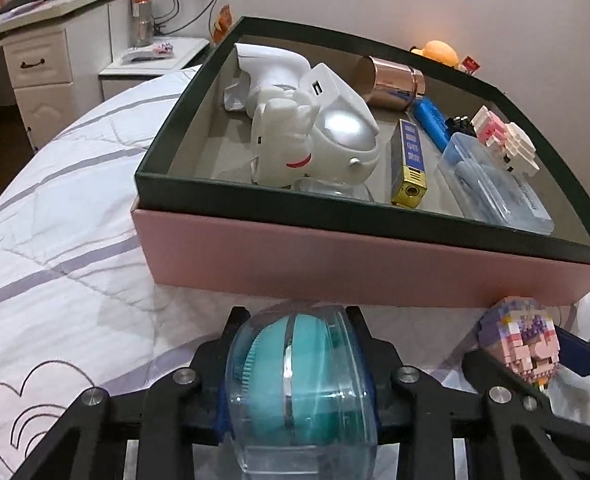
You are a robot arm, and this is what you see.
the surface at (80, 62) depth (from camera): 0.68 m
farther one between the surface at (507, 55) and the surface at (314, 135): the surface at (507, 55)
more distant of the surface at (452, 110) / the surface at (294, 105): the surface at (452, 110)
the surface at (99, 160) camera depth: 0.16 m
